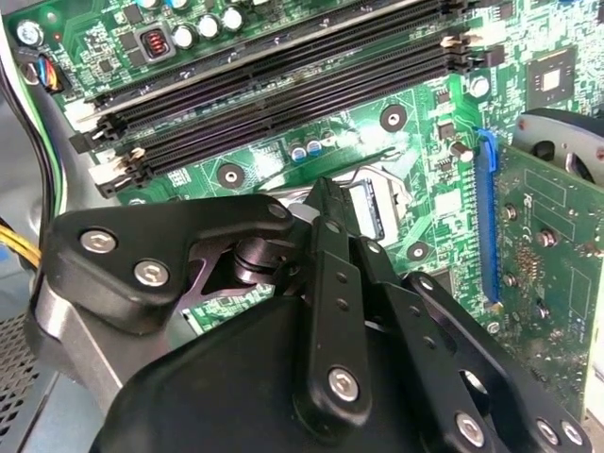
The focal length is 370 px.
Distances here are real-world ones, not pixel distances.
Input: How far from pixel column 351, row 289 is pixel column 252, row 370? A rough figure will do.
Output: It comes to 3 centimeters.
Input: depth of pixel column 308, row 355
A rough figure will do.
Output: About 7 centimeters.
Input: Which is the far one, pixel column 252, row 370 or pixel column 195, row 102?
Output: Looks like pixel column 195, row 102.
Input: In this photo, does pixel column 351, row 289 lie less than 22 centimeters from the point the shot was taken from?
Output: Yes.
Input: Which is closer to where the photo was taken from, pixel column 197, row 217 or pixel column 121, row 261?
Output: Should be pixel column 121, row 261.
Input: If I'm looking through this camera, how far away is pixel column 276, row 285? A rough figure will do.
Output: Pixel column 276, row 285 sits about 11 centimeters away.
